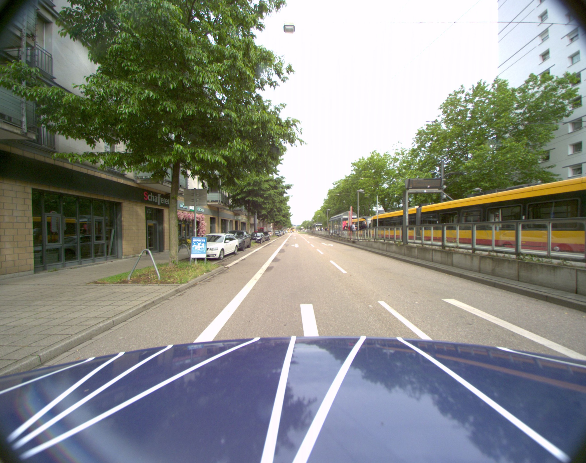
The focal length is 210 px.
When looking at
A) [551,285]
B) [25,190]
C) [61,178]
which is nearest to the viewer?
[551,285]

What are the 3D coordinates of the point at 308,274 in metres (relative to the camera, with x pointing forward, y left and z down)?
(7.85, -0.55, 1.56)

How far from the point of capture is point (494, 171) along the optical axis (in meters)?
24.0

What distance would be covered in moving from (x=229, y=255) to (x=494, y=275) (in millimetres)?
11808

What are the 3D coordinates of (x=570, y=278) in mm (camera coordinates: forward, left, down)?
(3905, -5255, 851)

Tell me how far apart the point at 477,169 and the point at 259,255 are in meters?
30.0

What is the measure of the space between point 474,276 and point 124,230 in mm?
15117

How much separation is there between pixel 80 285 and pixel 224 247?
6.30 meters

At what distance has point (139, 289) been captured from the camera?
5839 mm

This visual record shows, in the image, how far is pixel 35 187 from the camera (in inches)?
277

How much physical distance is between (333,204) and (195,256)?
221 ft

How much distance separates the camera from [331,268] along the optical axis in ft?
29.3

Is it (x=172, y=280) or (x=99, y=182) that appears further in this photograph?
(x=99, y=182)

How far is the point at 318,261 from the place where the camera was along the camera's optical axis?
10.9 metres

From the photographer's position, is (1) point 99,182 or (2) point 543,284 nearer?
(2) point 543,284

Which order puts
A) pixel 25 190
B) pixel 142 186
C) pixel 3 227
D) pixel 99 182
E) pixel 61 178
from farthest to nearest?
pixel 142 186, pixel 99 182, pixel 61 178, pixel 25 190, pixel 3 227

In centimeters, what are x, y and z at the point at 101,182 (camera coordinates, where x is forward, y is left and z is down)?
(940, 878, -234)

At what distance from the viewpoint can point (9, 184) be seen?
21.3 ft

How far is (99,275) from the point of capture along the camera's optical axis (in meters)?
7.70

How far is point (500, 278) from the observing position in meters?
5.28

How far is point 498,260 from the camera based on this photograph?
547cm

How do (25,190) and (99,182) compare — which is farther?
(99,182)

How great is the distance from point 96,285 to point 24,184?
4.32 meters
